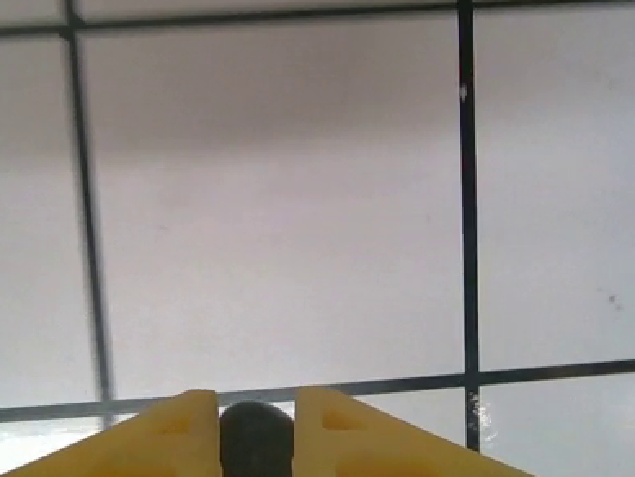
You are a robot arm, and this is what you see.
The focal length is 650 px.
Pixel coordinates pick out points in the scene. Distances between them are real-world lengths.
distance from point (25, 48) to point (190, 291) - 75 millimetres.
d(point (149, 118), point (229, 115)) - 20 millimetres.
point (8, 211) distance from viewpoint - 157 millimetres.
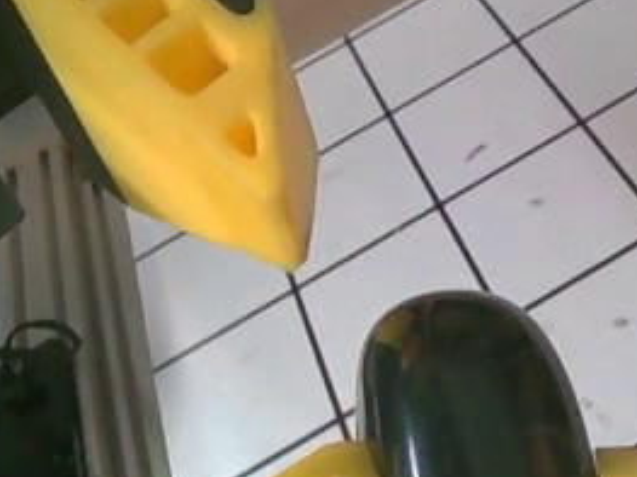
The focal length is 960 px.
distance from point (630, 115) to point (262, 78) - 450 millimetres.
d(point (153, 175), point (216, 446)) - 419 millimetres.
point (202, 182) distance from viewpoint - 141 millimetres.
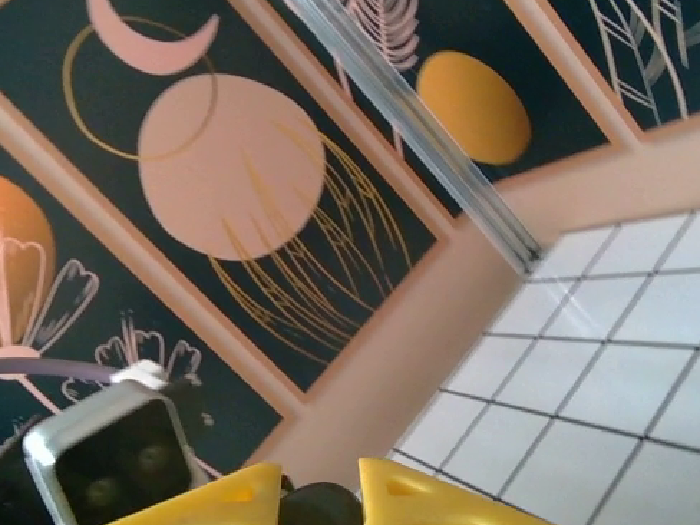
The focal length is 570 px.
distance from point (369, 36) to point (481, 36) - 186 millimetres.
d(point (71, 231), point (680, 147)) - 694 millimetres.
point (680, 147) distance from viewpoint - 629 millimetres.
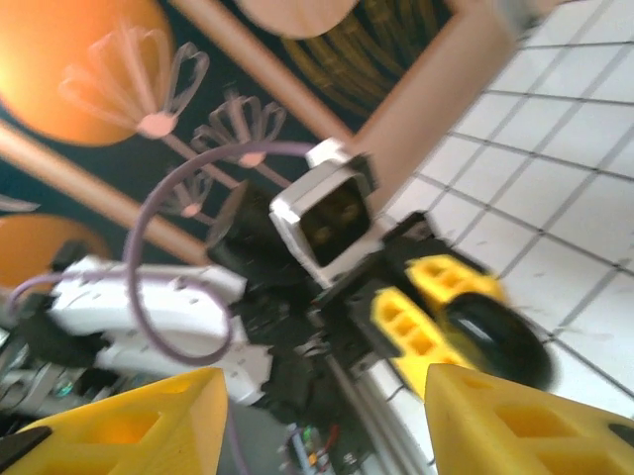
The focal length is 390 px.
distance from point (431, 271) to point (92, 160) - 632 millimetres.
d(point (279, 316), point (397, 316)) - 142 millimetres.
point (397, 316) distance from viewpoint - 193 millimetres.
